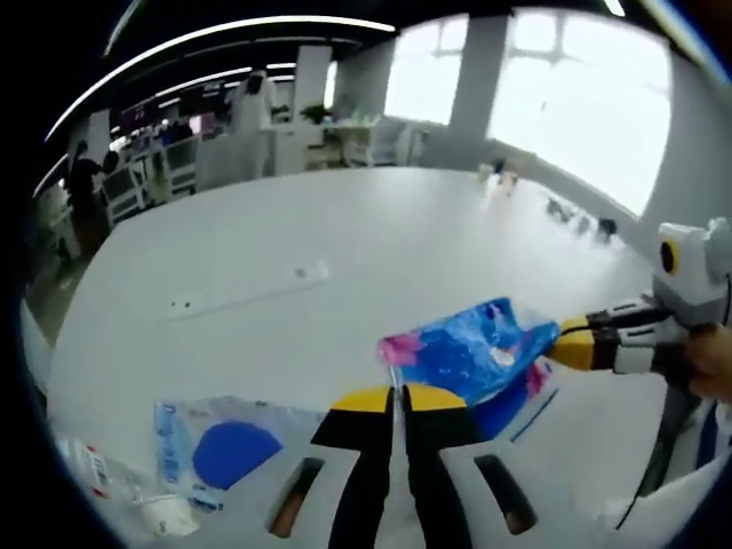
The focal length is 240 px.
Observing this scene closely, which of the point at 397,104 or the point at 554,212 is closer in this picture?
the point at 554,212

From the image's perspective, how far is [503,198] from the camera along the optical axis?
85.0cm

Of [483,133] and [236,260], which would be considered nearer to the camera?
[236,260]

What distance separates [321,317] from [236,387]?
14.5cm

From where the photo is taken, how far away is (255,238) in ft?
1.410

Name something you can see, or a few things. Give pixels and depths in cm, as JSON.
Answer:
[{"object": "blue packet", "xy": [475, 360], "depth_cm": 14.5}, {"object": "white tabletop", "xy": [343, 240], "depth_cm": 45.4}]

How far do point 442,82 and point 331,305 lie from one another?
331.2 cm

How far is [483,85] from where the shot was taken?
1.826 m

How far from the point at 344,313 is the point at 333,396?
0.386 feet

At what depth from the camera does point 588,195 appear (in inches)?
54.94

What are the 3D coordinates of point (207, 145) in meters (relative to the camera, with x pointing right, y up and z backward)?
(-0.842, 0.629, -0.750)

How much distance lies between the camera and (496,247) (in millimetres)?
517

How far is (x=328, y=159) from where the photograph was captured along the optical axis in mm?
3158

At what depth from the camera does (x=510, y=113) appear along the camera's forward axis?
1757 millimetres

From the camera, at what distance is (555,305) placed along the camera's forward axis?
0.387m

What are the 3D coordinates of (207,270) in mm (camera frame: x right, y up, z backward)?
(-322, 20, -341)

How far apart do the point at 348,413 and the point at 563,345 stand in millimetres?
160

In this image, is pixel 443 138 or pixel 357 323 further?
pixel 443 138
